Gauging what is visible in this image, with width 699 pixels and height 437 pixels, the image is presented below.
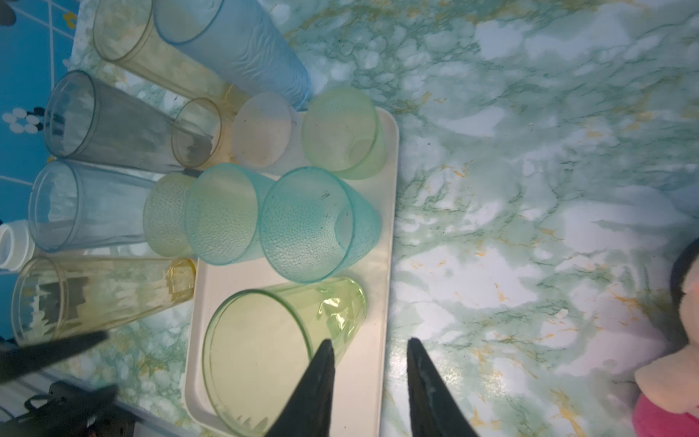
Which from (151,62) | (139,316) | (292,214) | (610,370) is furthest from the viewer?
(139,316)

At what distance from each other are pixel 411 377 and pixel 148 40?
319mm

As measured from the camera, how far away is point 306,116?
8.84 inches

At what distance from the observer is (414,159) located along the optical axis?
27.6 cm

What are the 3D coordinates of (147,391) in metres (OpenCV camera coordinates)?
(-0.328, 0.249, 0.362)

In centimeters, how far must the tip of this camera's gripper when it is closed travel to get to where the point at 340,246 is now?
8.0

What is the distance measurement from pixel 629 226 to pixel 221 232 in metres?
0.350

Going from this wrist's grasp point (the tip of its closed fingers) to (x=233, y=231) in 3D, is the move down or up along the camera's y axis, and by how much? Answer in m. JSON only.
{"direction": "up", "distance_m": 0.036}

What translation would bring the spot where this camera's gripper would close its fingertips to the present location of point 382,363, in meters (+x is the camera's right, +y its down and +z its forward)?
(0.015, 0.098, 0.161)

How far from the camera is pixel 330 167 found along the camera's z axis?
213 mm

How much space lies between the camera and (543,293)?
0.754 feet

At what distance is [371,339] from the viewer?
269 mm

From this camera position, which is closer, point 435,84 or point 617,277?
point 617,277

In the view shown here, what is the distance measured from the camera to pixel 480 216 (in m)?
0.251

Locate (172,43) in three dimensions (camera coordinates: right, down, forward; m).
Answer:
(-0.162, -0.129, 0.201)

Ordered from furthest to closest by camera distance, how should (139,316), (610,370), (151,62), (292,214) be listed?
(139,316) → (151,62) → (610,370) → (292,214)

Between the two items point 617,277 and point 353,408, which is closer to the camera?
point 617,277

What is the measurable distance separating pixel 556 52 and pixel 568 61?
1.4cm

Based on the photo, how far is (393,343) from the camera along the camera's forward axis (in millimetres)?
265

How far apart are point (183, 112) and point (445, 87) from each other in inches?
11.71

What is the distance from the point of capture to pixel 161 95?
0.412 m

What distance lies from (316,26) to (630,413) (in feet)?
1.657

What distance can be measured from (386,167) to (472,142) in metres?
0.093

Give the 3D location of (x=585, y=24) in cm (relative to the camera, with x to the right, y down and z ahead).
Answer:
(21.1, -17.1, 23.8)

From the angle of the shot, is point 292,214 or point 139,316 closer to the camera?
point 292,214

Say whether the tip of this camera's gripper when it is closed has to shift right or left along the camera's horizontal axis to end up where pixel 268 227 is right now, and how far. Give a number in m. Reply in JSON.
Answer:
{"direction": "left", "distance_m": 0.075}

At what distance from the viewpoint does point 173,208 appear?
0.240 m
